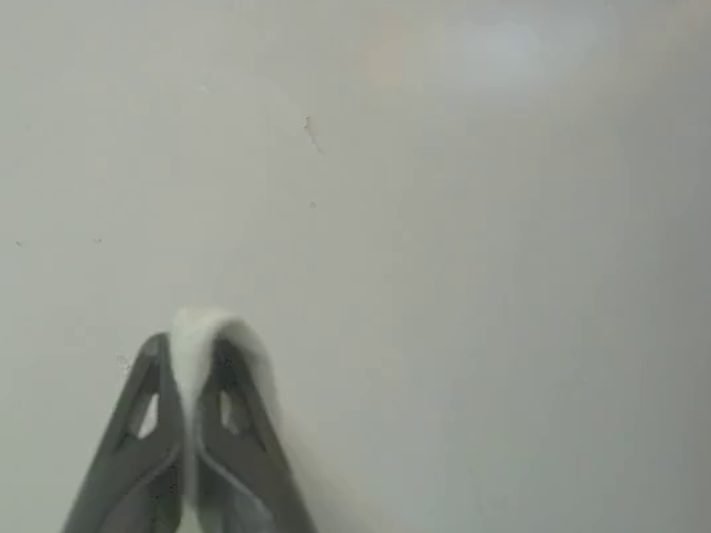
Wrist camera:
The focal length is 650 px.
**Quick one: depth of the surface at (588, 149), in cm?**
Roughly 74.9 cm from the viewpoint.

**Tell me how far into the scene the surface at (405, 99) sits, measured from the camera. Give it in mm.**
690 mm.

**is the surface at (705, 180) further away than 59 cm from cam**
Yes.

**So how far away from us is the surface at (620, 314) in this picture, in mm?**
731 mm or so.

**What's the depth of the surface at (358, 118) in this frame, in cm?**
It's 66.5 cm away.

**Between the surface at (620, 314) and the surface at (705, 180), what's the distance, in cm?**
approx 17.9 cm

